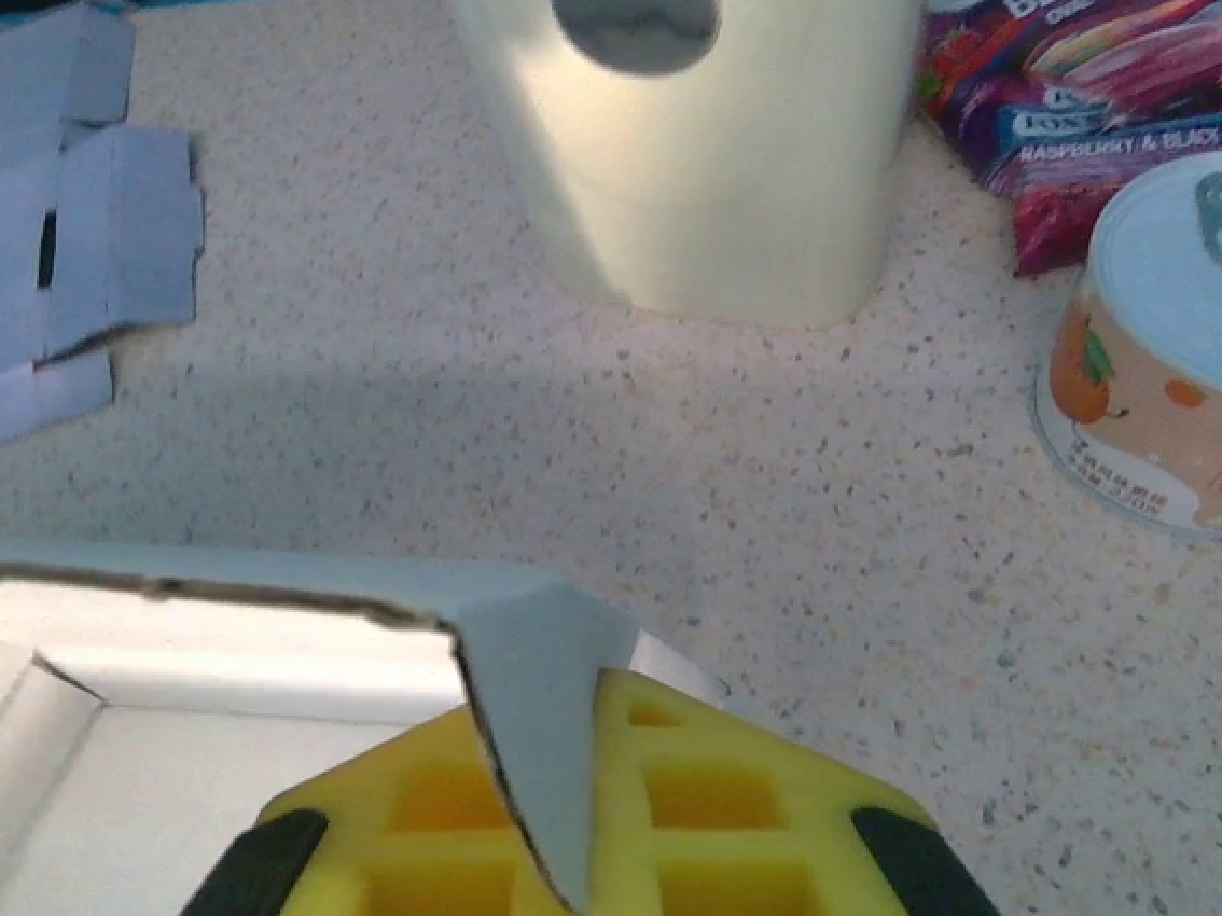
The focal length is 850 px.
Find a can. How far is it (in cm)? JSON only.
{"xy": [1171, 367], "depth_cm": 17.9}
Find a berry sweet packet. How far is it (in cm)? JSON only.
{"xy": [1087, 57], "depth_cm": 27.7}
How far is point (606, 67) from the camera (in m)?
0.209
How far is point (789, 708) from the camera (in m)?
0.212
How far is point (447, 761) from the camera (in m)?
0.071
